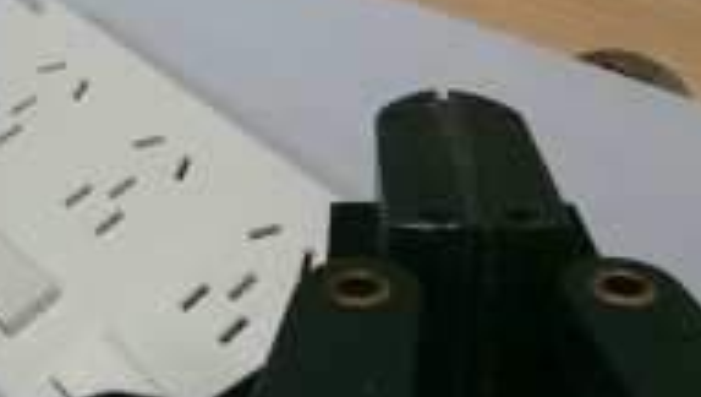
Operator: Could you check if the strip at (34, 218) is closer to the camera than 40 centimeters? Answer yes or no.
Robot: yes
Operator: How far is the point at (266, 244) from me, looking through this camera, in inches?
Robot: 7.7 inches from the camera.
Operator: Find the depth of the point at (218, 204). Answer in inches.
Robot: Close to 8.0 inches.
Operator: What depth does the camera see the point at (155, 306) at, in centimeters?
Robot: That's 18.5 centimeters.
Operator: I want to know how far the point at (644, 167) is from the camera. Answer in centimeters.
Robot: Its depth is about 24.2 centimeters.
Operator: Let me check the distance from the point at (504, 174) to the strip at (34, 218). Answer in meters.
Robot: They're about 0.147 meters apart.
